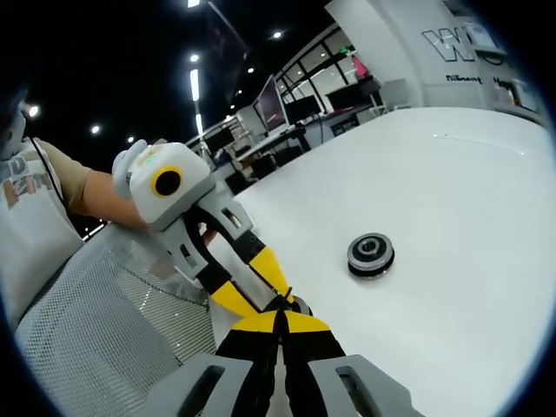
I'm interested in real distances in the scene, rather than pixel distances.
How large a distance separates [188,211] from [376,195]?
236mm

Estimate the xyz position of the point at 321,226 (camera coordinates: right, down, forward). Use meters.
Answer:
(0.054, 0.008, 0.233)

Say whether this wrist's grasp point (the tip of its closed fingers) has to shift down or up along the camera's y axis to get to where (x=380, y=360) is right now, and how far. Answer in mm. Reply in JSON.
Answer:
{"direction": "down", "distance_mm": 29}

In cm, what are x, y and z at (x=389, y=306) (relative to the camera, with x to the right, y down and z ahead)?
(8.1, 6.4, 10.8)

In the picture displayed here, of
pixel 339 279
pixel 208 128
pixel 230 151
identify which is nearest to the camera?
pixel 339 279

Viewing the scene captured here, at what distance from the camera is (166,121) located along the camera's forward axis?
2.762m

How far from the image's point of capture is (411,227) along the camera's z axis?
15.5 cm

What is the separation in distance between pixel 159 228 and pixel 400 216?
24.7 cm

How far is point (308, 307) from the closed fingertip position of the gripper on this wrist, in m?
0.022

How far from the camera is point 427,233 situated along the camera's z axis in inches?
5.37

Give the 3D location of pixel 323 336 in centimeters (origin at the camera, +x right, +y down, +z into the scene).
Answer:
(2.0, 5.3, 7.0)

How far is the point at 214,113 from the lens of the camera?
3.646 metres

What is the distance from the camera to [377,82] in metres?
1.471

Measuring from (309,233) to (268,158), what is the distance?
9.328ft

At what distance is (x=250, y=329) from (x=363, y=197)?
22.6 centimetres

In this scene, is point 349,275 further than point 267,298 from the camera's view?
No

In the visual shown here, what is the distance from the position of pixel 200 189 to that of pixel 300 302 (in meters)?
0.128

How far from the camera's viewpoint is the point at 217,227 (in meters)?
0.161

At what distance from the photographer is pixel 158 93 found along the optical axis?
1869mm

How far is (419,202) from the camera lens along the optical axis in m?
0.173

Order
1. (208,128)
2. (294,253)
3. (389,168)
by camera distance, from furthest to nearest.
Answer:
(208,128) > (389,168) > (294,253)

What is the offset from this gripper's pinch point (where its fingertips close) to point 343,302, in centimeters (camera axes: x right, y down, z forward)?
(4.7, 0.5, 0.7)

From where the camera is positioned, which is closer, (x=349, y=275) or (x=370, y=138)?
(x=349, y=275)

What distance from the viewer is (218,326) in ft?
0.549

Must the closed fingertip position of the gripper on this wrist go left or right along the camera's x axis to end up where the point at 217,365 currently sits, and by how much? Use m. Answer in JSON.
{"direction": "left", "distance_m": 0.025}

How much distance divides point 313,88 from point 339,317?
3852 mm

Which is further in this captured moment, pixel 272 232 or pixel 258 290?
pixel 272 232
